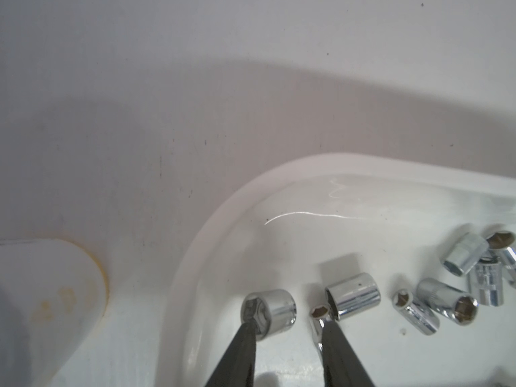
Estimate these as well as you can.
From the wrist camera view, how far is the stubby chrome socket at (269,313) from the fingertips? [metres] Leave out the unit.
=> 0.014
